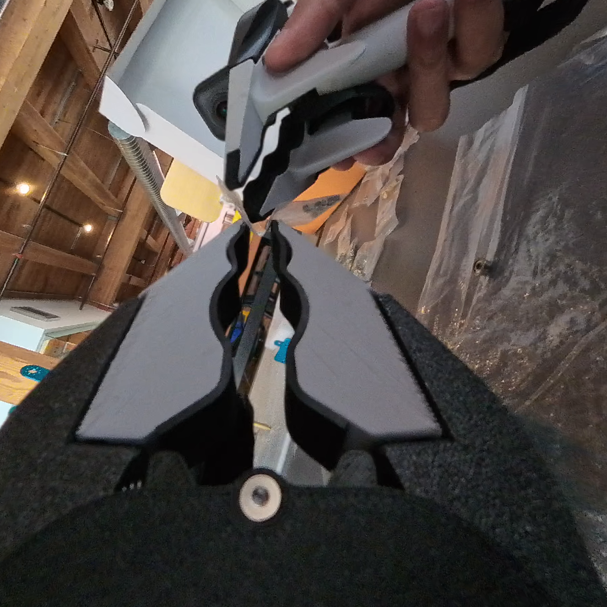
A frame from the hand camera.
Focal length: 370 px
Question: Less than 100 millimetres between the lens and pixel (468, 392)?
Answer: Yes

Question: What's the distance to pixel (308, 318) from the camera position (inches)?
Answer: ~3.5 inches

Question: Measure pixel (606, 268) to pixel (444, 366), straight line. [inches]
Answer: ~3.8 inches

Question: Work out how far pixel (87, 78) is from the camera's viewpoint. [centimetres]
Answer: ~408.7 centimetres

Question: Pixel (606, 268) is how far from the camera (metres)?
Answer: ~0.137 metres

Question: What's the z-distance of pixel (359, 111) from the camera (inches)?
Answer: ~7.0 inches

